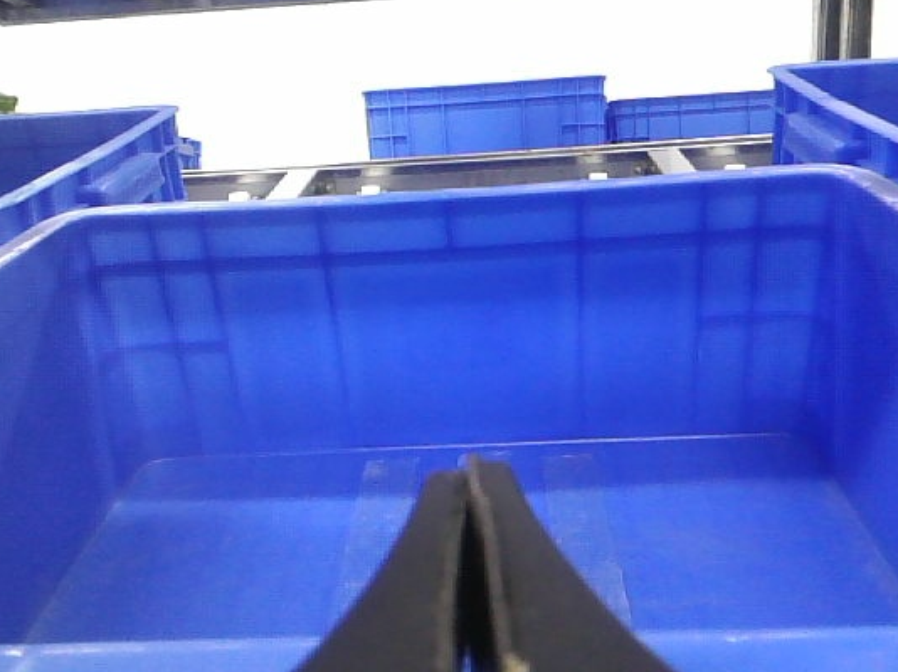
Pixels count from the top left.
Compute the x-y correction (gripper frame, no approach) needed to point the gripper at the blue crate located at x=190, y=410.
Left 15.3 cm, down 15.4 cm
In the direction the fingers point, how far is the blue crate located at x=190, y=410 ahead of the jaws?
~32.9 cm
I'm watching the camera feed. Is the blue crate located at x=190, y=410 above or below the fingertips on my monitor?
Above
